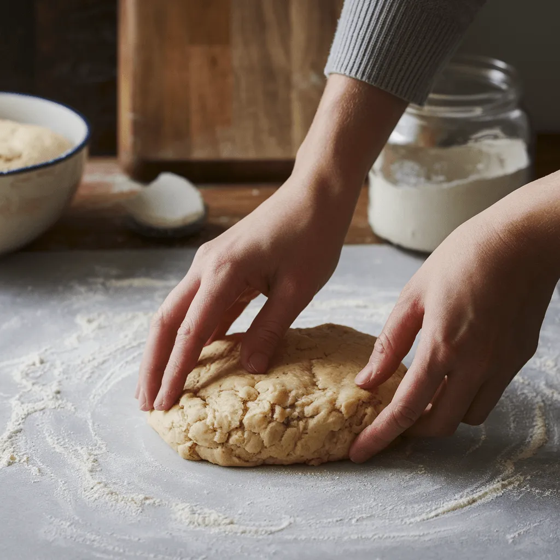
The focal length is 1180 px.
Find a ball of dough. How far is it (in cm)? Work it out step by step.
Location: (276, 402)
Endpoints: (155, 429), (403, 371)
Apparent span = √((403 - 155)² + (429 - 371)²) = 255 px
Physical span ≈ 16.0 cm
Distance from the camera = focal length × physical span / apparent span = 1180 × 16.0 / 255 = 74.0 cm
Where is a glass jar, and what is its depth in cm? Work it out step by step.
Location: (451, 156)
Endpoints: (388, 239), (514, 70)
Apparent span = √((514 - 388)² + (239 - 70)²) = 211 px
Physical span ≈ 17.5 cm
Distance from the camera = focal length × physical span / apparent span = 1180 × 17.5 / 211 = 97.9 cm
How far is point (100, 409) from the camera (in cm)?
79.0
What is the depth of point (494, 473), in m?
0.734
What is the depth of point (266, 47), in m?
1.111
